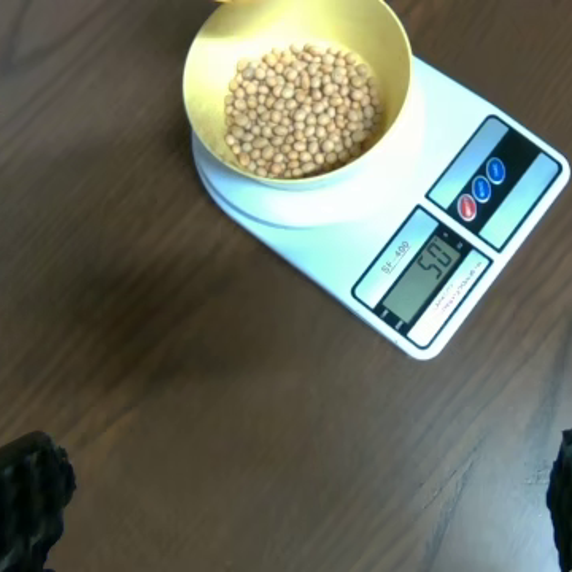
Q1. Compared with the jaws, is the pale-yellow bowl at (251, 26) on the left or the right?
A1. left

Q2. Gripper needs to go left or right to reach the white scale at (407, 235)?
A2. right

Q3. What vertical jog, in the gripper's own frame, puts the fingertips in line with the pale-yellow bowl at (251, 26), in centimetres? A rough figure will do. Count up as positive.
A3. 8

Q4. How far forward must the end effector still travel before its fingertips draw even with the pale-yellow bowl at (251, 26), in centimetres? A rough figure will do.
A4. 25

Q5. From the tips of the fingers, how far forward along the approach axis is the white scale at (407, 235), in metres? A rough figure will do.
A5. 0.21

